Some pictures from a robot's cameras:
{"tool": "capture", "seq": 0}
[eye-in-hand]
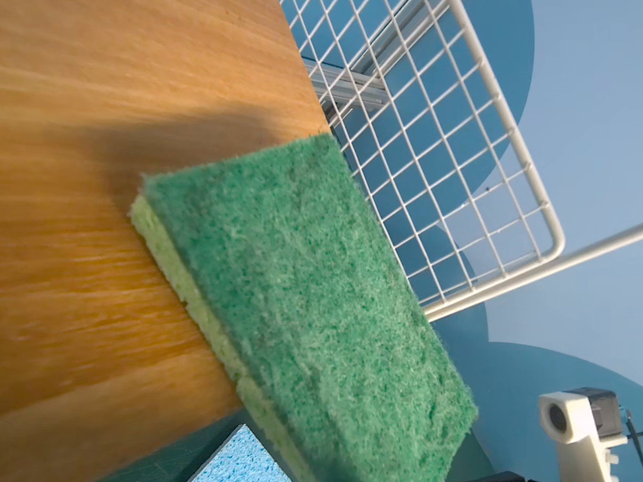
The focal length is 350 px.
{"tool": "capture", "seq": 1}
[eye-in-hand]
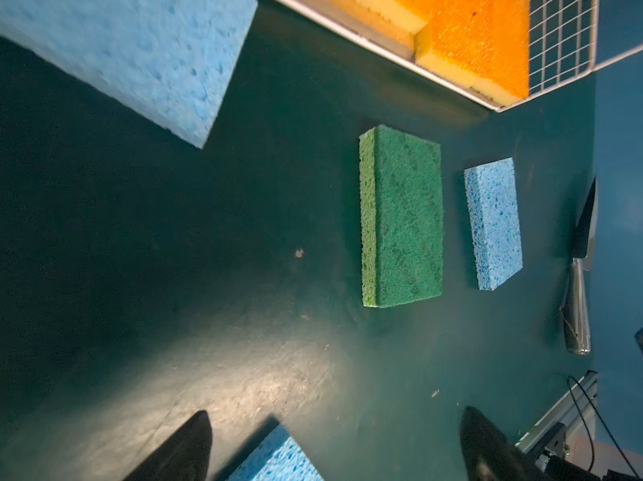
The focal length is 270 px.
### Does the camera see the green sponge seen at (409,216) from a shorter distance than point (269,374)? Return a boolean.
False

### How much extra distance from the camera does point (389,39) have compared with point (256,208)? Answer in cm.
3.2 centimetres farther.

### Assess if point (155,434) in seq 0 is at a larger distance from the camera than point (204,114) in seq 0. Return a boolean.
False

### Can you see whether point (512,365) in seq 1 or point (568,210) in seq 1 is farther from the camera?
That would be point (568,210) in seq 1.

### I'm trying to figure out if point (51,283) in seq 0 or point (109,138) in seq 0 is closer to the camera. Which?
Going with point (51,283) in seq 0.

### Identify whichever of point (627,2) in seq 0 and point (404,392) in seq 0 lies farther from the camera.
Point (627,2) in seq 0 is more distant.

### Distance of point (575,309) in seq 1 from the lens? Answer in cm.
It's 38.5 centimetres away.

